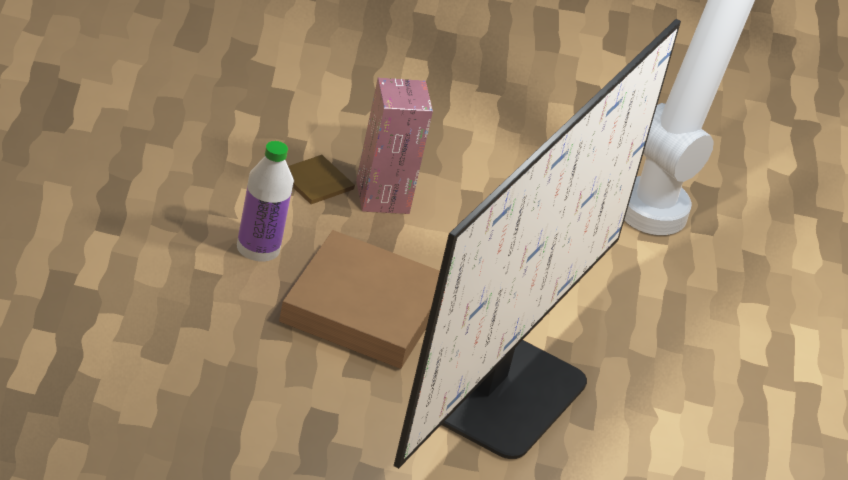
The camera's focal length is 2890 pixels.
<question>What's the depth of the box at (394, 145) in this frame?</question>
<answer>13.3 ft</answer>
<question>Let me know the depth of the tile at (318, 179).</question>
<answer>13.6 ft</answer>
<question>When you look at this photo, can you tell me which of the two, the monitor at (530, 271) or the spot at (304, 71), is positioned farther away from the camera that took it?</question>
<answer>The spot at (304, 71)</answer>
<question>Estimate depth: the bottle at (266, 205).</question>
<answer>12.9 ft</answer>
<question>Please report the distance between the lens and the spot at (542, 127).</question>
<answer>14.3 ft</answer>
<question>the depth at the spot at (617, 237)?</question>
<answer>13.2 ft</answer>
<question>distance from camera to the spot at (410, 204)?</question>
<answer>13.5 ft</answer>
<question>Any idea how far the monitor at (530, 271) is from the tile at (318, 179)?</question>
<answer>1.8 ft</answer>
